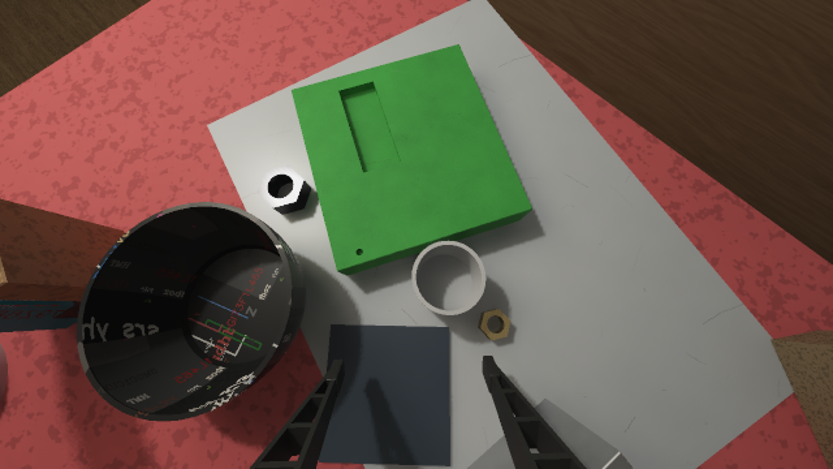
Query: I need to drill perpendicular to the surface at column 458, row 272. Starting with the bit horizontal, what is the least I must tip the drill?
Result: 90°
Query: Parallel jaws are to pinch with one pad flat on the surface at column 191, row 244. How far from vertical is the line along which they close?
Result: 72°
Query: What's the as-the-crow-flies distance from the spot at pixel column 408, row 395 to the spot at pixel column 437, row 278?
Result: 3.3 in
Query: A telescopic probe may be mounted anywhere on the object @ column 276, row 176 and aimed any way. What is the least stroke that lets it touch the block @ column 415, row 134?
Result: 0.4 in
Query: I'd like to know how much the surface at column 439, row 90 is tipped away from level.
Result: 0°
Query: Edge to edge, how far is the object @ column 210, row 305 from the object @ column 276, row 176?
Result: 0.8 in
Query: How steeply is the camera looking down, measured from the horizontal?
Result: 76°
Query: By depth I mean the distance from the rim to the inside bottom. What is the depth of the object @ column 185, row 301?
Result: 2.2 in
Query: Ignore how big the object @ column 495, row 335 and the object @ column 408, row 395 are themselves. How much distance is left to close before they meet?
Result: 0.8 in
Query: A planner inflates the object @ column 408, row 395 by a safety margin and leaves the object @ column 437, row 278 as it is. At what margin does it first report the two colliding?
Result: 0.4 in
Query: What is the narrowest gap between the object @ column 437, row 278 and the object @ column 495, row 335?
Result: 0.5 in
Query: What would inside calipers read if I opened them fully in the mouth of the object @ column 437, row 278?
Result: 1.6 in
